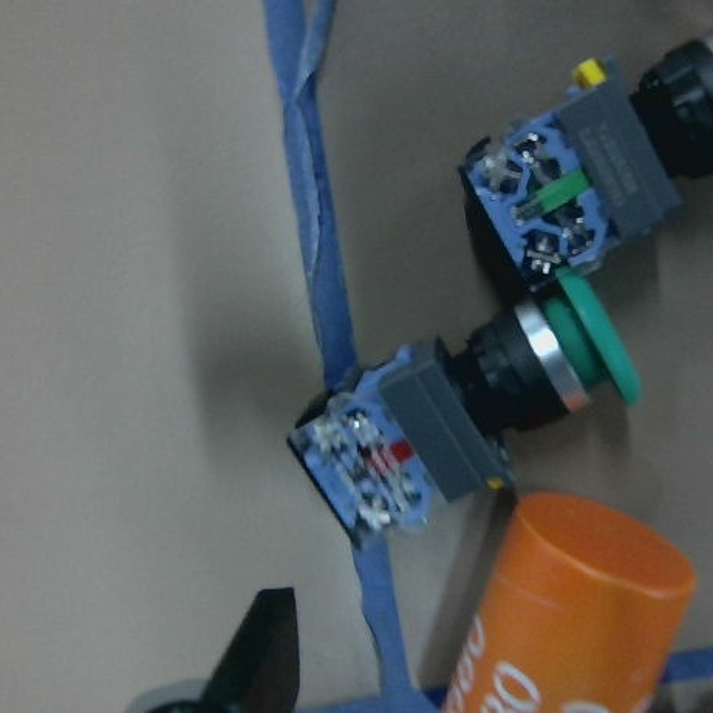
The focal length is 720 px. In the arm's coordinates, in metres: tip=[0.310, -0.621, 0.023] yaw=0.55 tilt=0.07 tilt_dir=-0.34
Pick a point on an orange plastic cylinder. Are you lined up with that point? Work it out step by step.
Orange plastic cylinder: at (573, 603)
Going straight down, the gripper lands at: (506, 585)
Offset right in the image ~ 0.014 m
Offset up in the image ~ 0.001 m
Image right, in the arm's axes = (cos(yaw), sin(yaw)) = (cos(0.55), sin(0.55)) = (0.853, 0.523)
Image up, in the arm's axes = (-sin(yaw), cos(yaw)) = (-0.523, 0.853)
Move = offset right * image right + offset up * image up = 0.014 * (0.853, 0.523) + 0.001 * (-0.523, 0.853) = (0.011, 0.008) m
Target = tip + move = (0.310, -0.621) + (0.011, 0.008) = (0.321, -0.613) m
Length of the move = sqrt(0.011**2 + 0.008**2) = 0.014 m
Lined up (within 0.02 m)? 0.014 < 0.02, so yes
